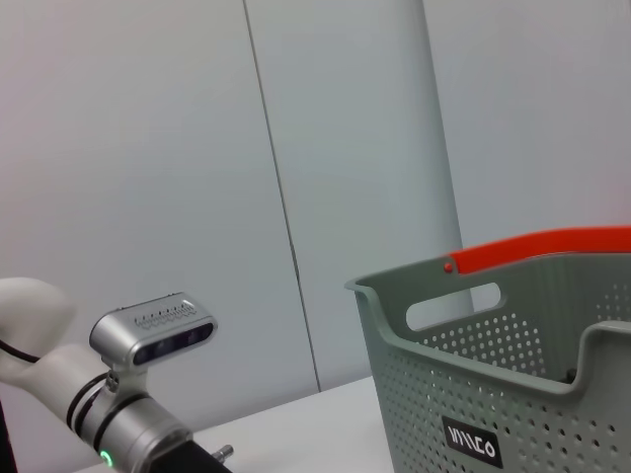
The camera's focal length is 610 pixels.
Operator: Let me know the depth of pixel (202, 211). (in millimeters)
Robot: approx. 811 millimetres
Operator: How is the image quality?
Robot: The scene is evenly lit and reasonably clear, though slightly soft, with a pinkish tint towards the sides.
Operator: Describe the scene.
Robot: A grey-green plastic basket with a red-orange handle sits on a white surface at the right. At the left is a white robot arm with a silver camera mounted on it. Plain pale panels form the background, and the view is tilted.
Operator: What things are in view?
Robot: A perforated plastic basket, a white robot arm with a camera on it, a white surface and a pale panelled wall.
